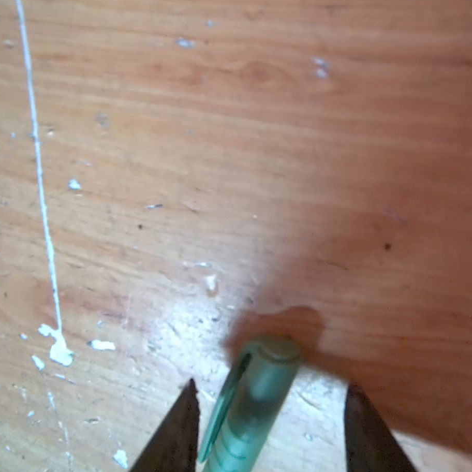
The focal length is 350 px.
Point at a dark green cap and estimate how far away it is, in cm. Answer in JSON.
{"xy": [243, 422], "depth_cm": 9.5}
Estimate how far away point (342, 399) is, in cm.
9.8
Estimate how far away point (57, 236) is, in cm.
11.9
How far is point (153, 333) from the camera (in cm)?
11.4
